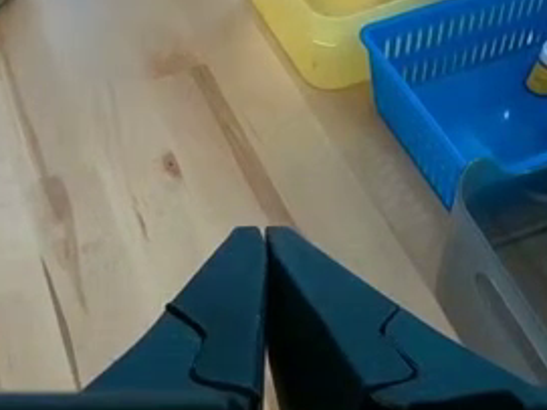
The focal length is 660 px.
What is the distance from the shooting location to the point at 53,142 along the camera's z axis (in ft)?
1.256

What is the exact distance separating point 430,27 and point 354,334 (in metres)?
0.333

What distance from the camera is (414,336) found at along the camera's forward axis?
0.072m

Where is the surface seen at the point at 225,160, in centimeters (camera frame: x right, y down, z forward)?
(-2.9, -2.6, 37.9)

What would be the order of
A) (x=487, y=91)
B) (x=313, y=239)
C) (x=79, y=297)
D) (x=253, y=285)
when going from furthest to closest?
(x=487, y=91)
(x=313, y=239)
(x=79, y=297)
(x=253, y=285)

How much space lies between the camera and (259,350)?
7.0cm

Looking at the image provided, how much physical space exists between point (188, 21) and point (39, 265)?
198 mm

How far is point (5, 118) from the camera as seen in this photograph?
39.2cm

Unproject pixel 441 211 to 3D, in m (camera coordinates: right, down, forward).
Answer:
(0.089, 0.002, 0.365)

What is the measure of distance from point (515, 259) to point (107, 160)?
0.744 feet

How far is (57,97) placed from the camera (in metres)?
0.402

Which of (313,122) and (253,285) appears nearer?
(253,285)

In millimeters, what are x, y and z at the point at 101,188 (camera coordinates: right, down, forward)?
(-97, -9, 366)

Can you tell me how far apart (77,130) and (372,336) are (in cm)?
34.7

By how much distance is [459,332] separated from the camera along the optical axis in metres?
0.325

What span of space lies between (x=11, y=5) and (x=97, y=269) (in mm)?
228

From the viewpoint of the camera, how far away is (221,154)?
381mm

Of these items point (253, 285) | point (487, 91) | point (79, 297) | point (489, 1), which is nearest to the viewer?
point (253, 285)

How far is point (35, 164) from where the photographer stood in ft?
1.225

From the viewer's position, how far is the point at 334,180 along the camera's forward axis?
1.224 feet

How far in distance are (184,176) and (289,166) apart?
60 millimetres

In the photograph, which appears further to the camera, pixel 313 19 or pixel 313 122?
pixel 313 122
